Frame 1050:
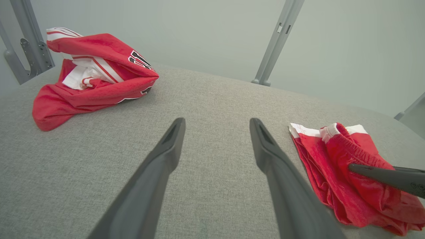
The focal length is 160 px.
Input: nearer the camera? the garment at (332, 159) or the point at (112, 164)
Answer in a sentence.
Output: From the camera's viewpoint, the closer of the garment at (332, 159) and the point at (112, 164) is the point at (112, 164).
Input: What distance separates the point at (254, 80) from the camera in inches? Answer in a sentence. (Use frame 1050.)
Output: The camera sees the point at (254, 80) at a depth of 29.4 in.
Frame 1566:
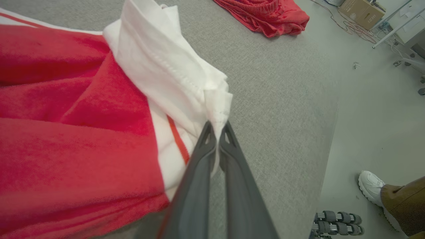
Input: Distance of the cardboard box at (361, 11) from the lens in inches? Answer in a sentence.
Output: Seen from the camera, the cardboard box at (361, 11) lies at a depth of 60.8 in.
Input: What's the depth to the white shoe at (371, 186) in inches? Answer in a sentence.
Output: The white shoe at (371, 186) has a depth from the camera of 19.7 in.
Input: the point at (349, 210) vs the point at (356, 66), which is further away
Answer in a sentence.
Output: In this photo, of the point at (349, 210) and the point at (356, 66), the more distant one is the point at (356, 66).
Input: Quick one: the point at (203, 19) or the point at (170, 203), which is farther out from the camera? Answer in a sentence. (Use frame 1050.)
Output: Ranking the point at (170, 203) and the point at (203, 19) by depth, the farther comes out as the point at (203, 19).
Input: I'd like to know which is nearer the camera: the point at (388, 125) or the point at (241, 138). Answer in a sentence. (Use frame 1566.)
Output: Of the point at (388, 125) and the point at (241, 138), the lower depth value goes to the point at (241, 138).
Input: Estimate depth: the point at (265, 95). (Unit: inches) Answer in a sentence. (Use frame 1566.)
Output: The distance between the lens and the point at (265, 95) is 7.1 in.
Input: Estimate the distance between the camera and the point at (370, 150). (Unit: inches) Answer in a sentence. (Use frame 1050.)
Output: In camera coordinates, the point at (370, 150) has a depth of 9.3 in.
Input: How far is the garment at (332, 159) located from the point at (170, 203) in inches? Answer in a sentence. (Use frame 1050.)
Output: Taking depth into account, the garment at (332, 159) and the point at (170, 203) are 9.2 in apart.
